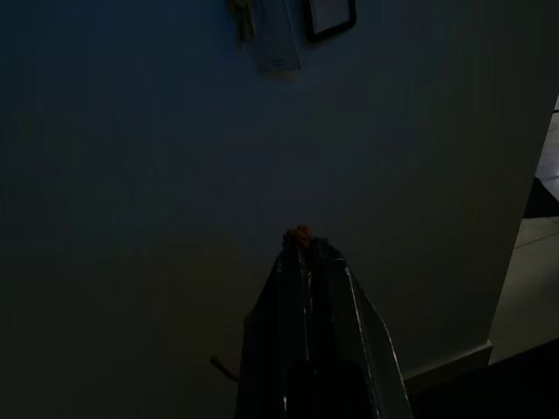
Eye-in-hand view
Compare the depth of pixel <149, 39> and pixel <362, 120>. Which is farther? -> Comparing pixel <149, 39> with pixel <362, 120>, the object at greater depth is pixel <362, 120>.
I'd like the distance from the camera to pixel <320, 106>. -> Pixel <320, 106> lies at roughly 40.0 centimeters from the camera.
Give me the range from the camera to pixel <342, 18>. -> Seen from the camera, pixel <342, 18> lies at a depth of 34.4 centimeters.
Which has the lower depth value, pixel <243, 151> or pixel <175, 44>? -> Between pixel <243, 151> and pixel <175, 44>, the one that comes first in depth is pixel <175, 44>.
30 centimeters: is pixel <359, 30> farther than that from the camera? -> Yes
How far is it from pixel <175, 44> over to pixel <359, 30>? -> The actual distance between pixel <175, 44> and pixel <359, 30> is close to 18.2 centimeters.
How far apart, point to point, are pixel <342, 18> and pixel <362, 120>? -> Between pixel <342, 18> and pixel <362, 120>, the distance is 12.2 centimeters.
